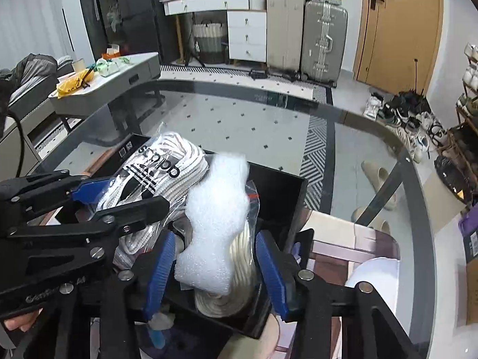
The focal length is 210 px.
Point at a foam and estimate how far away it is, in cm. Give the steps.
Position in the image: (218, 203)
Opposite edges: (188, 217), (243, 227)
Size in the image = sqrt((243 - 188)^2 + (227 - 217)^2) = 56 px
Actual size ≈ 3.8 cm
Distance from the camera = focal length * actual size / size in the image = 210 * 3.8 / 56 = 14.2 cm
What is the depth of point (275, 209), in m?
0.19
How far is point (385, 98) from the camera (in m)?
1.37
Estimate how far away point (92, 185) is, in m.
0.14
